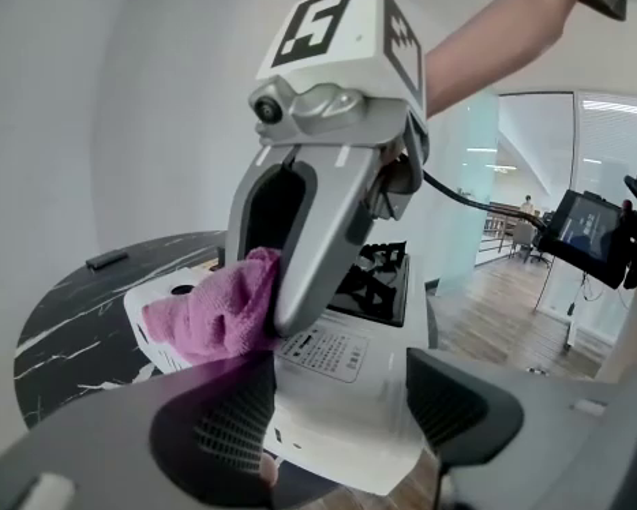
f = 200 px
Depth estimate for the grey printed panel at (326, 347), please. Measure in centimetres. Somewhere near 12.3 centimetres.
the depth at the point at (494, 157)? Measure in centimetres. Looks like 167.6 centimetres.
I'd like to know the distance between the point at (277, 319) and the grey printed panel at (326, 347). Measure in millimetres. Straight line: 38 millimetres.
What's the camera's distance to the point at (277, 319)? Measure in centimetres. Close to 10.9 centimetres.
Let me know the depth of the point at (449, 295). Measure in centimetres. About 185.7 centimetres from the camera.
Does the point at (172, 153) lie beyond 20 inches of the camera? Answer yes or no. Yes
